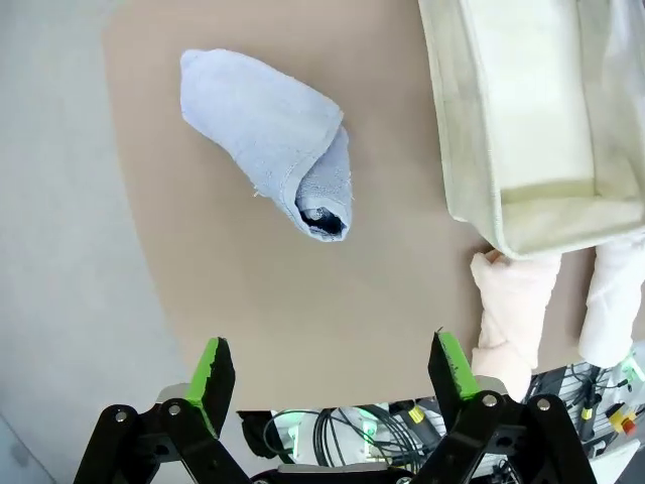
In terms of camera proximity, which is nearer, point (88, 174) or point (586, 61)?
point (586, 61)

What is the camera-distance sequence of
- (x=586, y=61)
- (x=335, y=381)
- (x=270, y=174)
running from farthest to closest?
(x=335, y=381) > (x=586, y=61) > (x=270, y=174)

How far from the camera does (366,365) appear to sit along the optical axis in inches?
18.94

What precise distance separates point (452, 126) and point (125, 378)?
1973mm

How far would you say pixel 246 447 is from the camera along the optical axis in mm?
1777

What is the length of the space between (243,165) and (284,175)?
5.7 cm

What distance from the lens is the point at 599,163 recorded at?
0.351 m

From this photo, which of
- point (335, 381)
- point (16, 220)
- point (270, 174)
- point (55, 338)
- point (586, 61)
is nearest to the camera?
point (270, 174)

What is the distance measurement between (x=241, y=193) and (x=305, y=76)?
0.146 meters

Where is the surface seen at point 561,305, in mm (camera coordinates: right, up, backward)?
(341, -84, -438)

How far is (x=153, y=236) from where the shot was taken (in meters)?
0.422

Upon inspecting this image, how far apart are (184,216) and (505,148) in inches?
14.80

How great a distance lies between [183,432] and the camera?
8.5 centimetres

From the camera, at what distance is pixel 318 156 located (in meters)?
0.242

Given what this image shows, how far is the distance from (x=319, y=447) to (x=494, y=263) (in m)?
0.404

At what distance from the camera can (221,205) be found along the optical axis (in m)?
0.405

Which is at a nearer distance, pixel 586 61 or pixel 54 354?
pixel 586 61

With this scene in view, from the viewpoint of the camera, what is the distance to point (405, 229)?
407mm

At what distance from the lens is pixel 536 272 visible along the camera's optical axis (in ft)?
1.142

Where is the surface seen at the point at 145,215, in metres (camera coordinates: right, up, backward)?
(-0.217, 0.037, -0.411)

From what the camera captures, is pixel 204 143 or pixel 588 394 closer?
pixel 204 143

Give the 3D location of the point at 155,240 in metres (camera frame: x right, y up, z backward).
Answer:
(-0.208, 0.007, -0.424)

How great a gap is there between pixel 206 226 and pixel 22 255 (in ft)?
5.822
